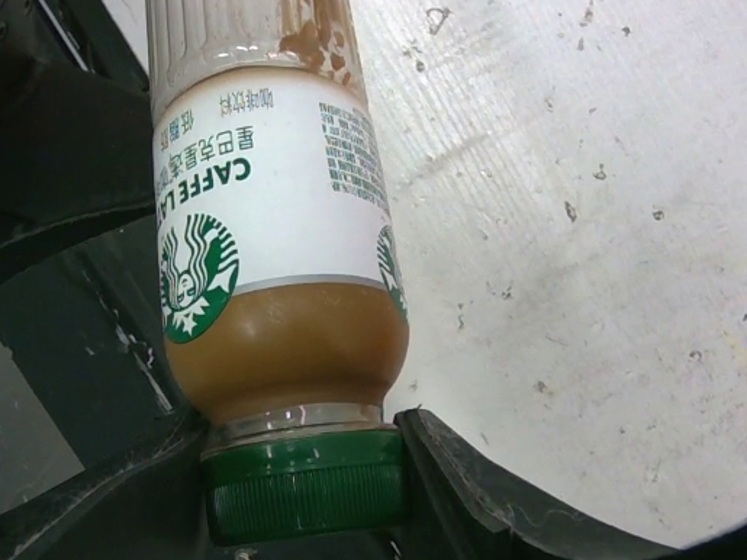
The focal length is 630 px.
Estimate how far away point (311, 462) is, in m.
0.107
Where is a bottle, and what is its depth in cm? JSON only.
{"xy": [280, 282], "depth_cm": 11.2}
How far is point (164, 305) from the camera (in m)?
0.126
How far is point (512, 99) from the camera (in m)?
0.327
